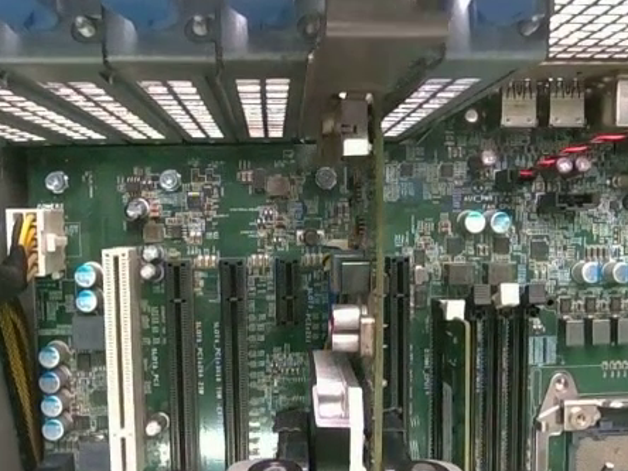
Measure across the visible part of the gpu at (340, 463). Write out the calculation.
Real span ≈ 1.1 cm
Opposite edges: (311, 463), (362, 463)
Span in the image = 362 - 311 = 51 px
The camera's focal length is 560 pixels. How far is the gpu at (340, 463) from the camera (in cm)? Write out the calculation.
Distance from the camera = focal length × real span / span in the image = 560 × 1.1 / 51 = 12.1 cm
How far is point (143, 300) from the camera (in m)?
0.209
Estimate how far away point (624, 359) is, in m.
0.221
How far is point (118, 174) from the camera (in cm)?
20.8
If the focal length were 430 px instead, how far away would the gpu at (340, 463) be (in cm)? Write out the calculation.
Distance from the camera = focal length × real span / span in the image = 430 × 1.1 / 51 = 9.3 cm
